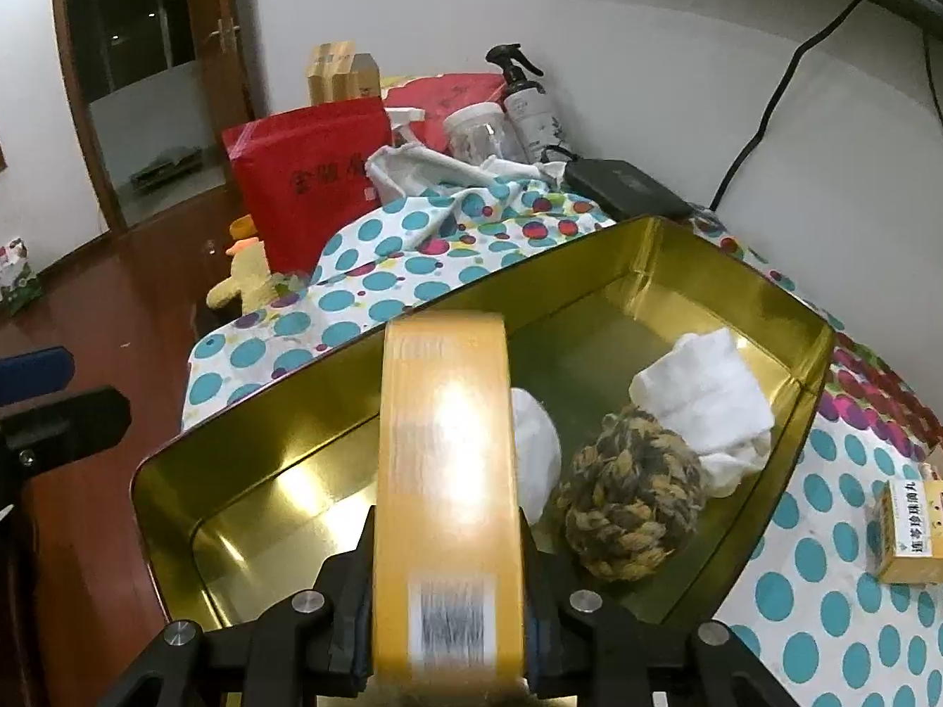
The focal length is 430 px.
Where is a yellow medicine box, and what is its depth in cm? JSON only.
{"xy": [447, 606], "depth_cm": 7.7}
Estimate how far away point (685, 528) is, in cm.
11.6
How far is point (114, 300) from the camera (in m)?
1.486
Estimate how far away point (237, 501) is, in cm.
17.4
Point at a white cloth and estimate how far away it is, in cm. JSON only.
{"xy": [701, 390], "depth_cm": 15.3}
